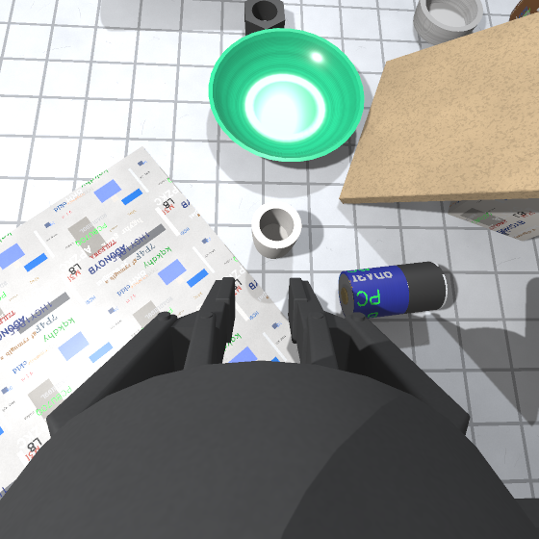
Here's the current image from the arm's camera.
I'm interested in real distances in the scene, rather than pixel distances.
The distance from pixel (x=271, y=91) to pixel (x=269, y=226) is 11.6 cm.
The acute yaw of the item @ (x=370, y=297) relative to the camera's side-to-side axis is 7 deg.
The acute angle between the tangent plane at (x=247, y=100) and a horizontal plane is 4 deg.
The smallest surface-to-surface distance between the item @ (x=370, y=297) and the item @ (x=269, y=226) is 3.7 cm.
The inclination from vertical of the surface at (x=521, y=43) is 48 deg.
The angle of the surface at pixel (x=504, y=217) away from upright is 0 deg.
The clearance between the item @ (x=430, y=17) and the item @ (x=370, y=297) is 20.3 cm.
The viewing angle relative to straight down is 13 deg.
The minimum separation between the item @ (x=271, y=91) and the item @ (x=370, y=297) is 8.3 cm.
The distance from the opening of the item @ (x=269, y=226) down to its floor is 2.5 cm.
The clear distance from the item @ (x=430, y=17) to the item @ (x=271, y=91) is 8.6 cm.
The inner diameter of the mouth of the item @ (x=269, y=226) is 2.2 cm.
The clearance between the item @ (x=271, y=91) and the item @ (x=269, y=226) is 3.6 cm.
